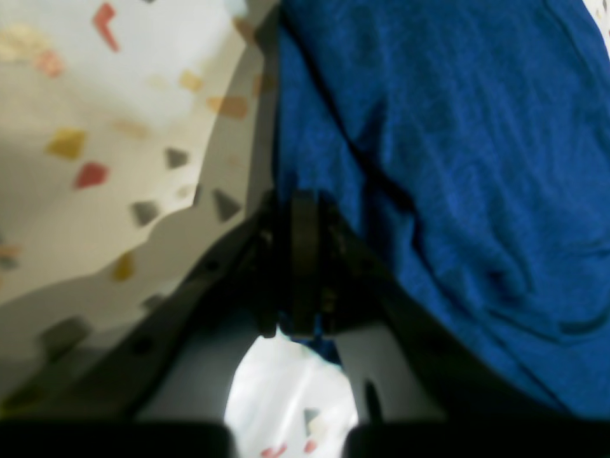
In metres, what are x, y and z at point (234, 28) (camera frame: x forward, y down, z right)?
(0.113, -0.066, -0.023)

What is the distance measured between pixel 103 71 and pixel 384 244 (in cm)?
11.4

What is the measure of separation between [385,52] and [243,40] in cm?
6.6

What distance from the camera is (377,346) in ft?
0.236

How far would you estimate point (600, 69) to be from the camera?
263 millimetres

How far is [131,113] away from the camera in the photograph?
0.096 meters

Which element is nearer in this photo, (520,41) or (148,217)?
(148,217)

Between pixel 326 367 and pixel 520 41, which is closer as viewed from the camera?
pixel 326 367

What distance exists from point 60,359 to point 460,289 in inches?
6.63

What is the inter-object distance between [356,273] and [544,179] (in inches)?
7.82

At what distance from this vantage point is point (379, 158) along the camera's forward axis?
145 mm

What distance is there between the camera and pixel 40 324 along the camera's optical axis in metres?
0.085

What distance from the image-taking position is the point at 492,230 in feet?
0.629

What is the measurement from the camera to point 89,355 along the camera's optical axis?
0.090 meters

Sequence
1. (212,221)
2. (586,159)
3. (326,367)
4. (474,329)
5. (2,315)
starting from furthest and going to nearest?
(586,159)
(474,329)
(326,367)
(212,221)
(2,315)

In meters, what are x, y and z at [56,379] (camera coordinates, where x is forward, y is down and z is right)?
(0.086, 0.039, -0.064)

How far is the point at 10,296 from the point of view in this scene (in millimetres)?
81

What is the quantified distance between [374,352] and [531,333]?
0.620ft

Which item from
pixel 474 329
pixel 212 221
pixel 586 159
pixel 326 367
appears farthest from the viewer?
pixel 586 159

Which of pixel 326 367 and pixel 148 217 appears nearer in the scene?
pixel 148 217

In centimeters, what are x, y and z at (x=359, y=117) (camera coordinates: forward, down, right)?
(14.1, -4.5, 2.2)

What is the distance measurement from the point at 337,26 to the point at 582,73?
0.216m

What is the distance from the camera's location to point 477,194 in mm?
185
